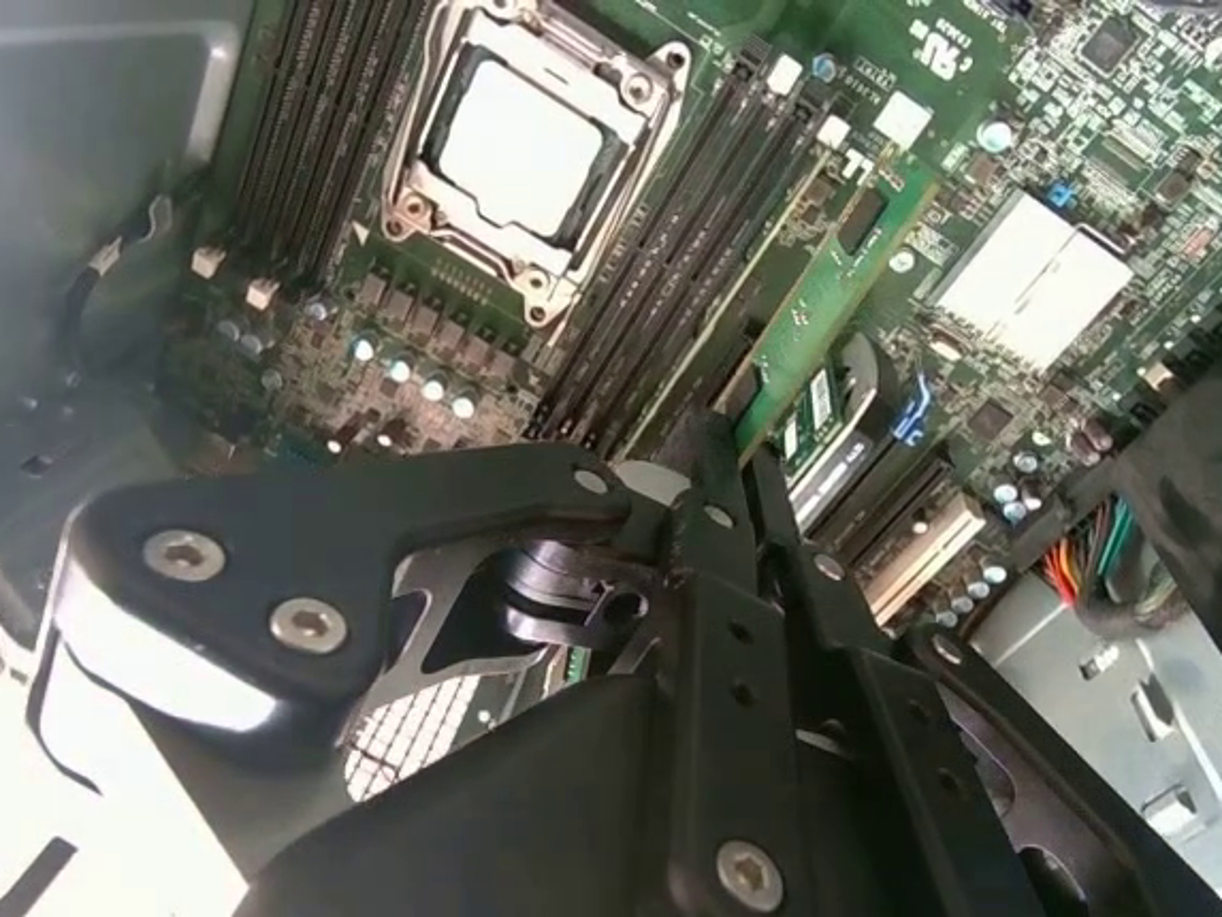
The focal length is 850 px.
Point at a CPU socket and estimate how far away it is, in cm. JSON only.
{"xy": [532, 143], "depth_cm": 26.1}
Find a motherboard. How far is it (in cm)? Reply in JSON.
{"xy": [935, 239], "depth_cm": 26.8}
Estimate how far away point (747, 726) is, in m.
0.081
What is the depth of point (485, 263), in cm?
28.6
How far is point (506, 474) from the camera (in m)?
0.110
